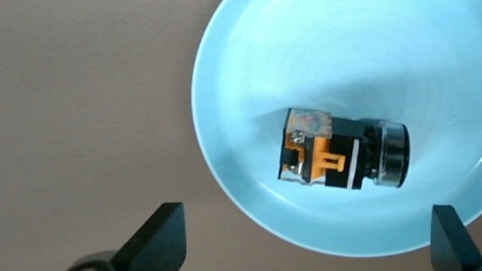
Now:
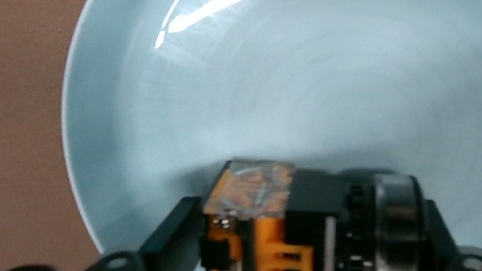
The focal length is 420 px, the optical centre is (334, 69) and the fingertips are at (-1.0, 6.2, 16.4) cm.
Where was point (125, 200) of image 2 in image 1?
[219, 128]
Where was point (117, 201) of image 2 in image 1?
[214, 128]
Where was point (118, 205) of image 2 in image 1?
[215, 131]
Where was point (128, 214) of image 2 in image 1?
[220, 136]
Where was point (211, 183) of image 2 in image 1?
[284, 118]
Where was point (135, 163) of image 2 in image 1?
[225, 105]
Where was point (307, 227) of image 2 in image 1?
[343, 144]
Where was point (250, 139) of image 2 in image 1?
[300, 94]
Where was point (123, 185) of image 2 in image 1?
[217, 118]
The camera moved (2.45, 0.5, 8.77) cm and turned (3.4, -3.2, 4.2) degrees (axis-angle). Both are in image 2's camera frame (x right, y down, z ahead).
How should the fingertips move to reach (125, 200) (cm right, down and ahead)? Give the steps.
Match in image 1: (219, 128)
Lens distortion: small
With the camera's turn undone = (219, 128) rotated by (-3.4, 3.2, -4.2) degrees = (248, 160)
Disparity in x = 248 - 125 = 123 px
Pixels from centre = 248 - 334 = -86 px
Depth = (focal length × move right - pixels from centre × move ahead) / disparity = (420 × 2.45 - (-86) × 8.77) / 123 = (1029 - (-754.22)) / 123 = 1783.22 / 123 = 14.5 cm
Right of the camera = (x - centre x) × depth / focal length = (125 - 334) × 14.5 / 420 = -7.2 cm
Down from the camera = (y - centre y) × depth / focal length = (200 - 69) × 14.5 / 420 = 4.5 cm
From the fingertips = (right, down, depth) - fingertips = (-7.2, 4.5, 14.5) - (-1.0, 6.2, 16.4) = (-6.2, -1.7, -1.9) cm
Between the fingers? no
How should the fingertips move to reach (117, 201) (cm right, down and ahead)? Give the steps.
Match in image 1: (214, 128)
Lens distortion: small
With the camera's turn undone = (214, 128) rotated by (-3.4, 3.2, -4.2) degrees = (243, 160)
Disparity in x = 243 - 117 = 126 px
Pixels from centre = 243 - 334 = -91 px
Depth = (focal length × move right - pixels from centre × move ahead) / disparity = (420 × 2.45 - (-91) × 8.77) / 126 = (1029 - (-798.07)) / 126 = 1827.07 / 126 = 14.5 cm
Right of the camera = (x - centre x) × depth / focal length = (117 - 334) × 14.5 / 420 = -7.5 cm
Down from the camera = (y - centre y) × depth / focal length = (201 - 69) × 14.5 / 420 = 4.6 cm
From the fingertips = (right, down, depth) - fingertips = (-7.5, 4.6, 14.5) - (-1.0, 6.2, 16.4) = (-6.5, -1.6, -1.9) cm
Between the fingers? no
